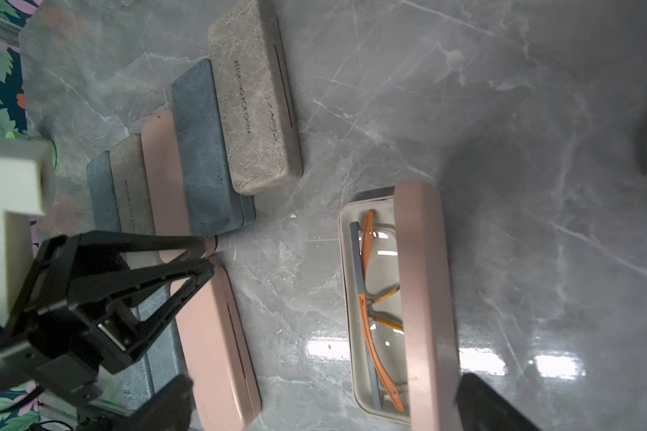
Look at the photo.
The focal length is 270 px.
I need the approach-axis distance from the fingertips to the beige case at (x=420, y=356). About 3.5 centimeters
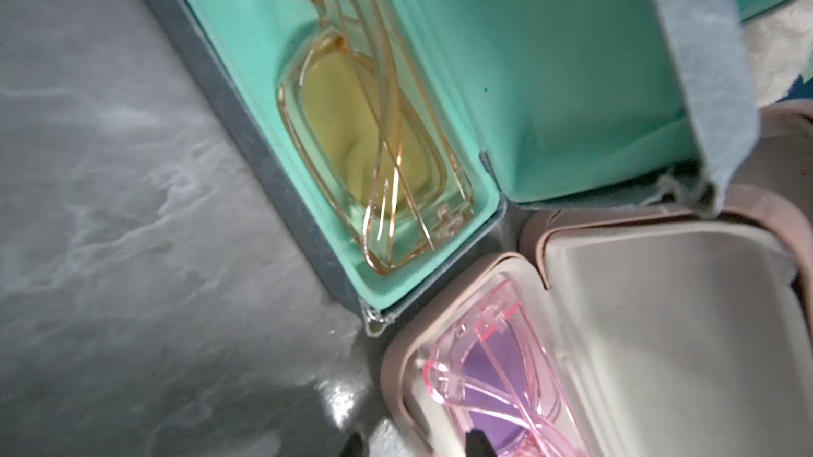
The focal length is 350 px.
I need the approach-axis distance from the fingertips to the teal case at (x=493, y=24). About 3.5 centimeters
